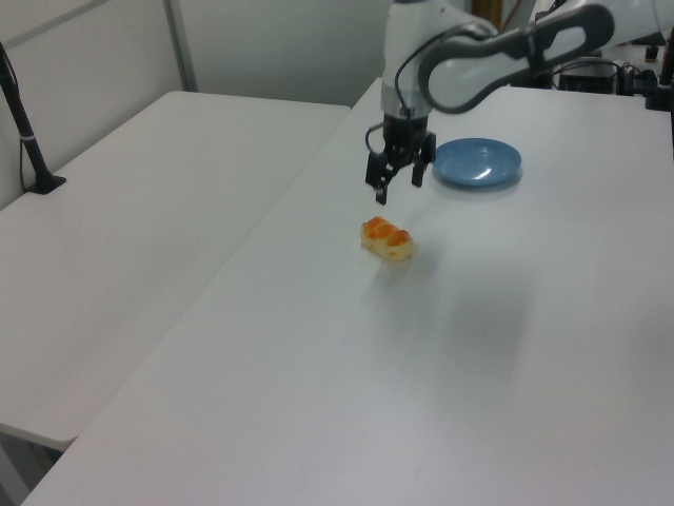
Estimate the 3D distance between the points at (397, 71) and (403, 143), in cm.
12.5
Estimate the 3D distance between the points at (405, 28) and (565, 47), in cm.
23.6
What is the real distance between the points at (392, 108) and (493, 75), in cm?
20.4
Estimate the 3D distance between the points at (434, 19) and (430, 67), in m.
0.10
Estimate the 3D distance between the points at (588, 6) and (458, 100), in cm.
19.7
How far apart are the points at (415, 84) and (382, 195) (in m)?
0.21
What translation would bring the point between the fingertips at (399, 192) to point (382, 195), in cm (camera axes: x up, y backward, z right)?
-0.9, 4.1, -3.4
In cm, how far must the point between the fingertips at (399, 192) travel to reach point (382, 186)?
6.9
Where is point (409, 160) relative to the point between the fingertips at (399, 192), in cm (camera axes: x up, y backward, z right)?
5.1, 4.7, 1.2
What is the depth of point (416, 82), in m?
1.00
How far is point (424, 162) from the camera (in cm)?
116.0
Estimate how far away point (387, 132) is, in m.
1.08
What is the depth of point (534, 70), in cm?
86.1
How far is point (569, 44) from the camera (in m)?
0.83
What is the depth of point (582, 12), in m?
0.81
